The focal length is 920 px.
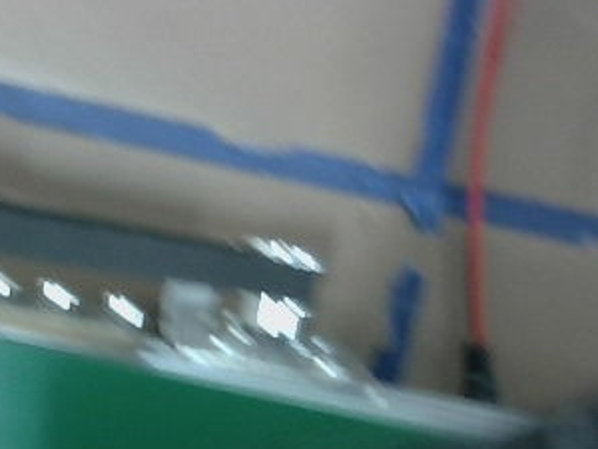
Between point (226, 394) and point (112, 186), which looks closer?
point (226, 394)

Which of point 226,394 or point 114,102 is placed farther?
point 114,102

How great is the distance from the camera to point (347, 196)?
0.28m

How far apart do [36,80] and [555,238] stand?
158mm

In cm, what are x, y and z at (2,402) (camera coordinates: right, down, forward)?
(-6.5, 3.9, 19.6)

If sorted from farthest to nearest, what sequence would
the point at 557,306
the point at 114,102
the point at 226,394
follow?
the point at 557,306 → the point at 114,102 → the point at 226,394

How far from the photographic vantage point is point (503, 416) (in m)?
0.22

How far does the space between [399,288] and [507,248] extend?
0.03m

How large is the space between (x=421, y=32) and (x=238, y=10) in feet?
0.17

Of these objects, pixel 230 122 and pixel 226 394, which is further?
pixel 230 122

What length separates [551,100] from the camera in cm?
28.2

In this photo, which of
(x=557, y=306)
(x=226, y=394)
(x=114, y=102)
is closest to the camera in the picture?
(x=226, y=394)

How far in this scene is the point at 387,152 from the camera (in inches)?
10.88

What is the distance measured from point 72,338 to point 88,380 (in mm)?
10

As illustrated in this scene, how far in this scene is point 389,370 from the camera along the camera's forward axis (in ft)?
0.93

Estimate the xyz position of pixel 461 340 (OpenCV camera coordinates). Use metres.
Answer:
(0.049, 0.035, 0.284)

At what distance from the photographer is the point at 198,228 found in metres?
0.27

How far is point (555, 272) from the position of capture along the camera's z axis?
286 millimetres

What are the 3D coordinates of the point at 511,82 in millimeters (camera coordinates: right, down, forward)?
(60, -40, 280)

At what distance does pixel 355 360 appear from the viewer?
11.05 inches

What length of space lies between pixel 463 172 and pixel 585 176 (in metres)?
0.04

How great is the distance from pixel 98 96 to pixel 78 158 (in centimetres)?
1.8

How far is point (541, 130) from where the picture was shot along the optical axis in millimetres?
282
